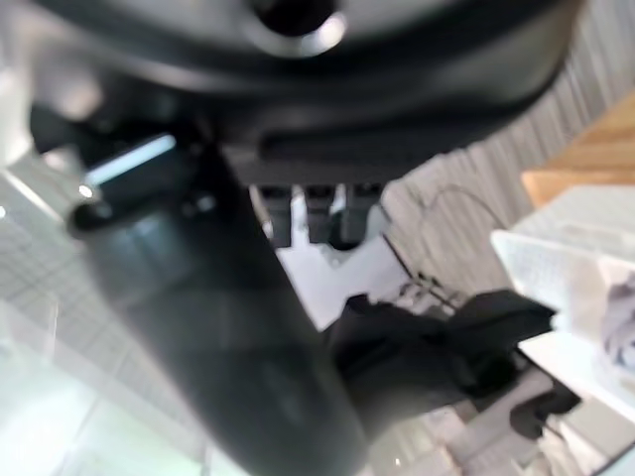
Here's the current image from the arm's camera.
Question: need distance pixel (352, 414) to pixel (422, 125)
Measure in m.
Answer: 0.09 m.

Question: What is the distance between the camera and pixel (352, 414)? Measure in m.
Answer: 0.09 m.

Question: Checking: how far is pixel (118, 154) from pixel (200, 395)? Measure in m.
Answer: 0.06 m.

